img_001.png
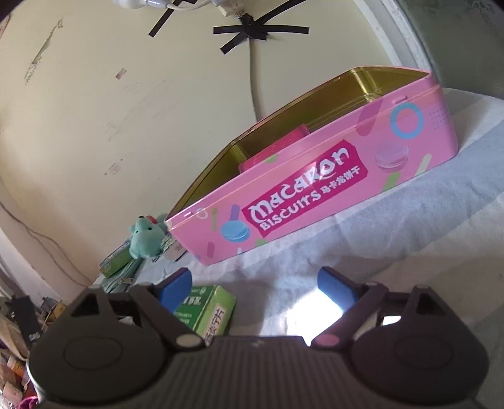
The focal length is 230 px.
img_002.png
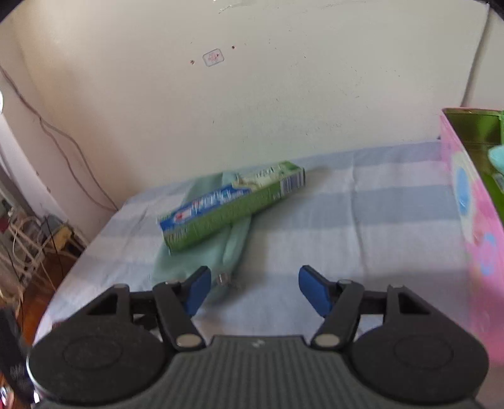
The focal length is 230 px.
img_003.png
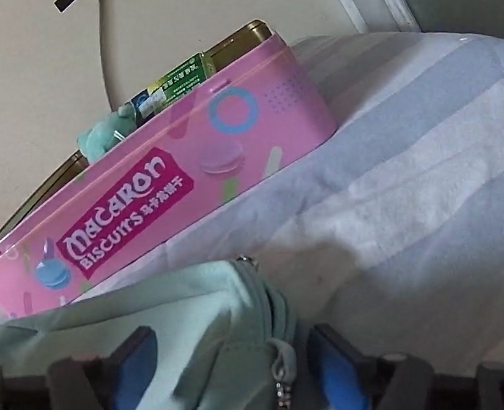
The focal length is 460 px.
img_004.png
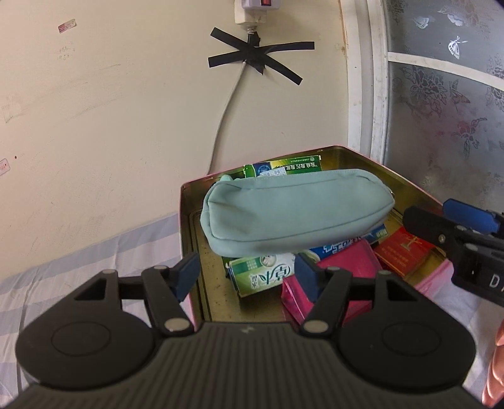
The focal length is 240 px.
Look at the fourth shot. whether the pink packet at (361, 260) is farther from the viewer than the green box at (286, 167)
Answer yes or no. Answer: No
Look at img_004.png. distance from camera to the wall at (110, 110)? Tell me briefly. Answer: Depth: 30.4cm.
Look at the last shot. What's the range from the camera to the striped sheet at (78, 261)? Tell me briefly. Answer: 33.8cm from the camera.
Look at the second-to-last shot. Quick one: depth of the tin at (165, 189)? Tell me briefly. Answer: Roughly 28.3cm.
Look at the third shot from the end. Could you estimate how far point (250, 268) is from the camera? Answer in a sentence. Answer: It's about 23.6cm away.
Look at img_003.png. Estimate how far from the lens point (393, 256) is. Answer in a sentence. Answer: Point (393, 256) sits about 16.7cm away.
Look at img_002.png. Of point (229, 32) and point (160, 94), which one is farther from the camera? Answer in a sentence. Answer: Point (160, 94), it's more distant.
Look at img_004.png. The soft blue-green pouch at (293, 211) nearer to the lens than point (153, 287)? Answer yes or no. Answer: No
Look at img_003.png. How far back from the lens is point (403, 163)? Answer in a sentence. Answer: I'd say 20.8cm.
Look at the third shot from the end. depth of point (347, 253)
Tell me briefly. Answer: Approximately 20.2cm.
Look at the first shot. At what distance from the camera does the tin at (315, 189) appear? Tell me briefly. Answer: Around 18.1cm.
